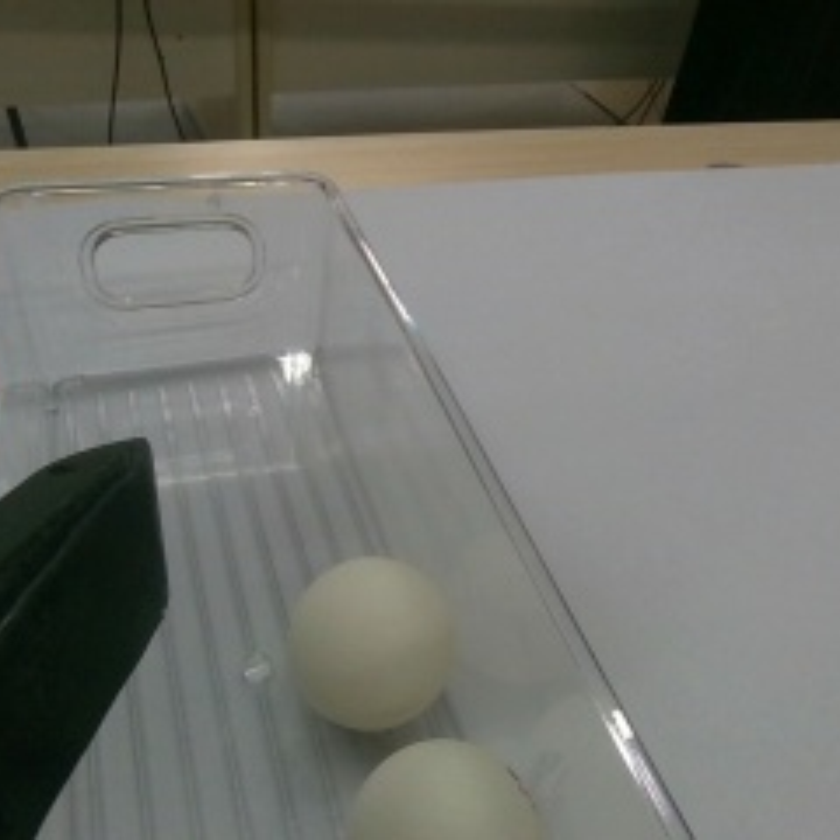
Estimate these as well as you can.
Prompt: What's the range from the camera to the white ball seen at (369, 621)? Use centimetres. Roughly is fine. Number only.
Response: 17

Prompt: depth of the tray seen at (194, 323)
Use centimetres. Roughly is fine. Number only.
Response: 27

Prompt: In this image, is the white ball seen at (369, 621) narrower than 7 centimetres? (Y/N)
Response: Y

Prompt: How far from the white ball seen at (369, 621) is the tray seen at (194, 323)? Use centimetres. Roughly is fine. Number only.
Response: 14

